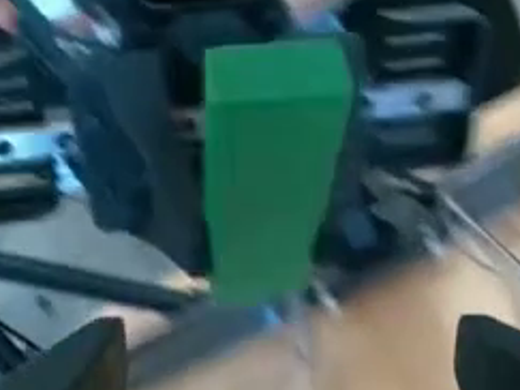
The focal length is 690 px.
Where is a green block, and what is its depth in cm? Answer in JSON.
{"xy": [279, 86], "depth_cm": 15.4}
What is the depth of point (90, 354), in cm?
8.7
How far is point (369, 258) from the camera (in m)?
0.62
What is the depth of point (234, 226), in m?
0.18
